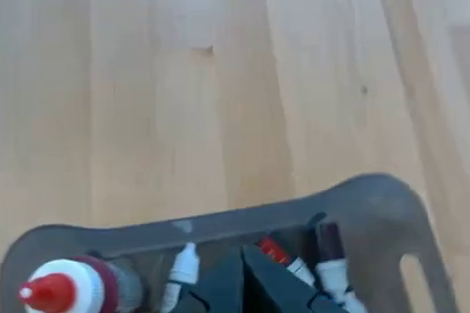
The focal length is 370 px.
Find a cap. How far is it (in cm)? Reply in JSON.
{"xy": [48, 293], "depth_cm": 13.3}
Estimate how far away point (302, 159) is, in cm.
27.1
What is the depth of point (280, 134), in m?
0.28
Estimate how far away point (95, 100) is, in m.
0.28
